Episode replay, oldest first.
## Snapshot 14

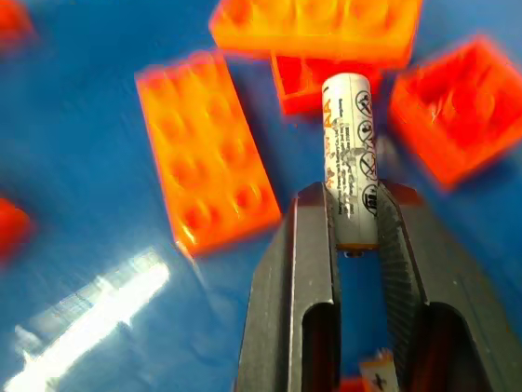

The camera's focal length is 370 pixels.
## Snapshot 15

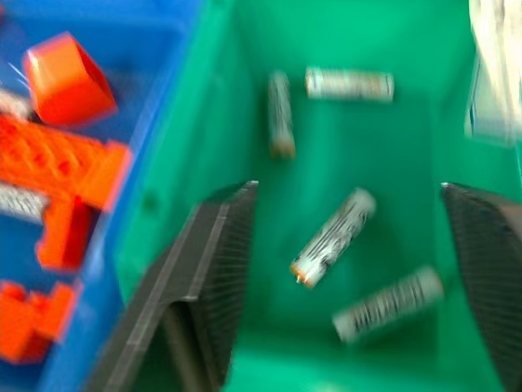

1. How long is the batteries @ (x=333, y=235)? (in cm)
~6.4 centimeters
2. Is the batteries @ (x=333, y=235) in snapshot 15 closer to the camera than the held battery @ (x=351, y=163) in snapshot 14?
no
